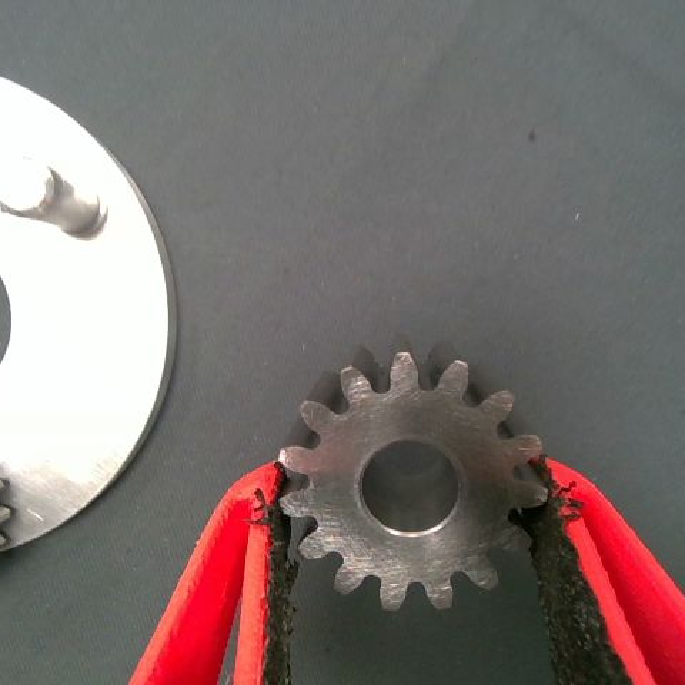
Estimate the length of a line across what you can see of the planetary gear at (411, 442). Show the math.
True size ≈ 3.6 cm
Endpoints: (409, 352), (416, 582)
Apparent size = √((416 − 409)² + (582 − 352)²) = 230 px
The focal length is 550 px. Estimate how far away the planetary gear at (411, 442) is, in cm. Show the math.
Depth = focal length × true size ÷ apparent size = 550 × 3.6 ÷ 230 = 8.6 cm
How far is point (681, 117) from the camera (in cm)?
15.3
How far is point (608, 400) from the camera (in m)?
0.159
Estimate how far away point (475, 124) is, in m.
0.154
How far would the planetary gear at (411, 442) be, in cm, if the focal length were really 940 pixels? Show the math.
Depth = focal length × true size ÷ apparent size = 940 × 3.6 ÷ 230 = 14.7 cm
